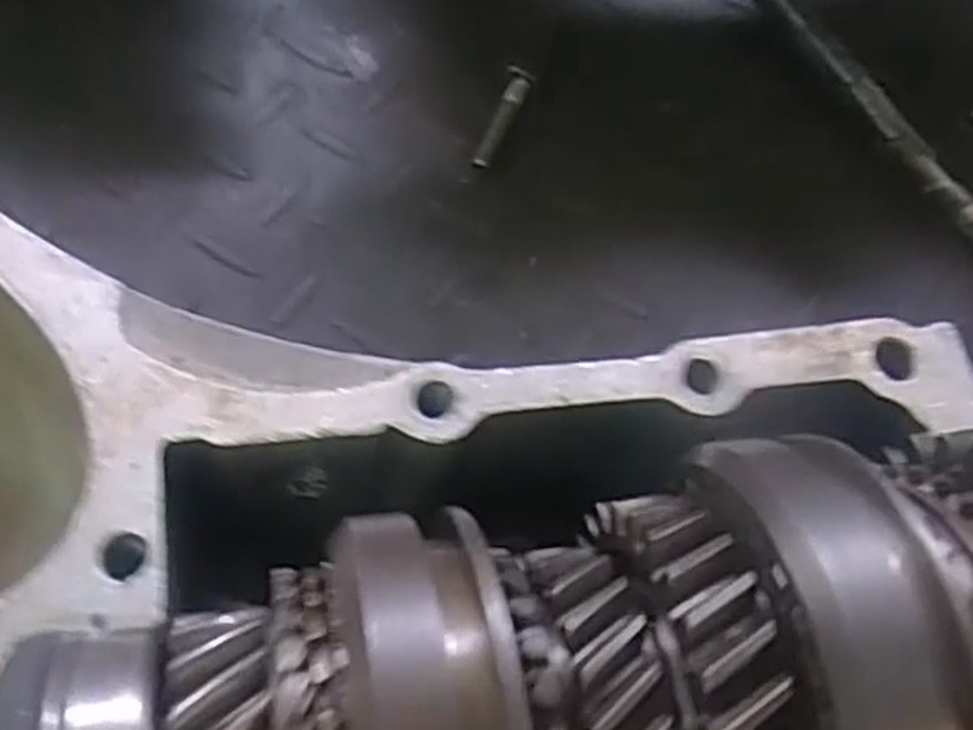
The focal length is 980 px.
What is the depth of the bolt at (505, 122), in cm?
34.1
